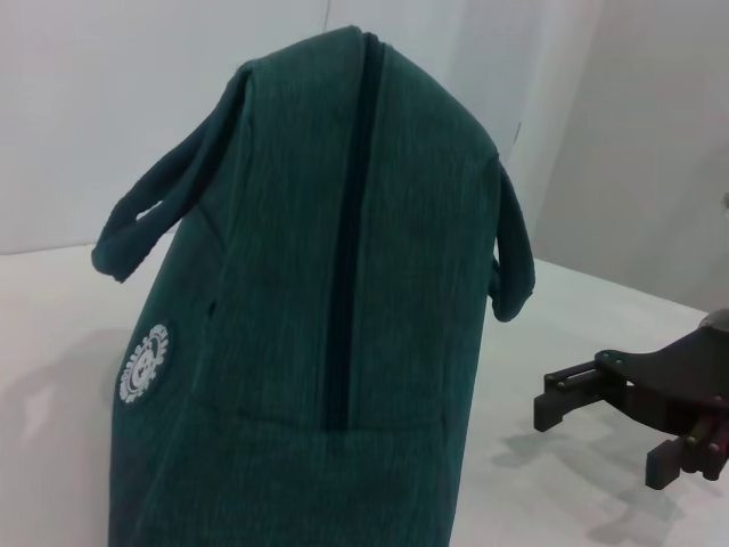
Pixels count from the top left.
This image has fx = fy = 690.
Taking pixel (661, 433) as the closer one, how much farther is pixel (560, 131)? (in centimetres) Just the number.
105.4
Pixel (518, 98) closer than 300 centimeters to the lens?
yep
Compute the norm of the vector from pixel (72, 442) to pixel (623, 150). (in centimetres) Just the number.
144.0
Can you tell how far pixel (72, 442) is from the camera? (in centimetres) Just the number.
33.0
